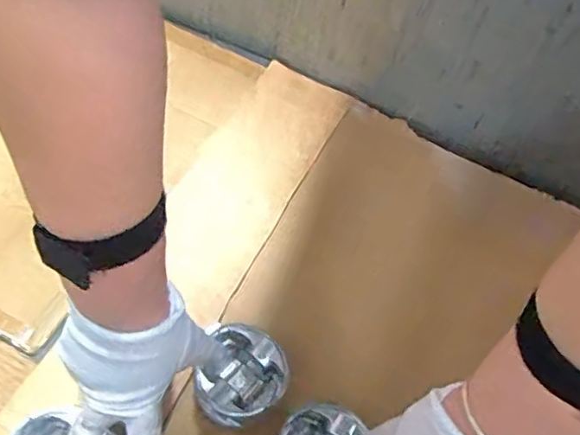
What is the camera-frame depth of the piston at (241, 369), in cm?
54.0
